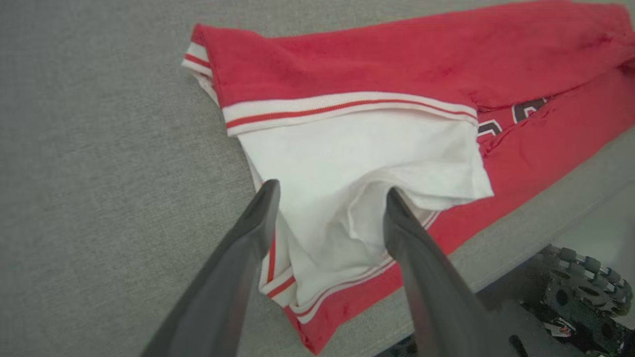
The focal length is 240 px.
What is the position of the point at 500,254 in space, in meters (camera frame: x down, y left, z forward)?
(0.065, -0.140, 0.181)

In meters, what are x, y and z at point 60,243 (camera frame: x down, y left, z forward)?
(0.042, 0.148, 0.131)

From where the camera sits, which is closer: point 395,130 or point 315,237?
point 315,237

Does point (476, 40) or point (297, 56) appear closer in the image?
point (297, 56)

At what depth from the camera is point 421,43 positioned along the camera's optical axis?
18.7 centimetres

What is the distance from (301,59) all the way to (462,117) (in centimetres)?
11.6

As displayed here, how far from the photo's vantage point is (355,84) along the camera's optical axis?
6.49 inches

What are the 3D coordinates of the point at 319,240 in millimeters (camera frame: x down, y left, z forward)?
(39, -1, 132)

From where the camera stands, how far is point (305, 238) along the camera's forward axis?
0.133 meters

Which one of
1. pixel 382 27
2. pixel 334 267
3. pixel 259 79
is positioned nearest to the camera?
pixel 334 267

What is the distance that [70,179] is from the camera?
0.137 m

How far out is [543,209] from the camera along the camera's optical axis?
19.4 centimetres

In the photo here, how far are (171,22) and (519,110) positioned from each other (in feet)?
0.907

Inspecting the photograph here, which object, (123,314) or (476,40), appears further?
(476,40)

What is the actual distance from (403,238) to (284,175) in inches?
3.28

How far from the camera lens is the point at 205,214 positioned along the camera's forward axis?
14.6cm

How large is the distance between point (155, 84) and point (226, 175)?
0.076 m

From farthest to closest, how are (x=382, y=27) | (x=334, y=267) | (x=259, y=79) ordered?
1. (x=382, y=27)
2. (x=259, y=79)
3. (x=334, y=267)

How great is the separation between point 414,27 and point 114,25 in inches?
8.62

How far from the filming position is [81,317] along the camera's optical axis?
127mm

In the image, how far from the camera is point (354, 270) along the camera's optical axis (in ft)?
0.428

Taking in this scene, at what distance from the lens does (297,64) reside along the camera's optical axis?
15.6 centimetres

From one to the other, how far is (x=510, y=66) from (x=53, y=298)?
0.358m
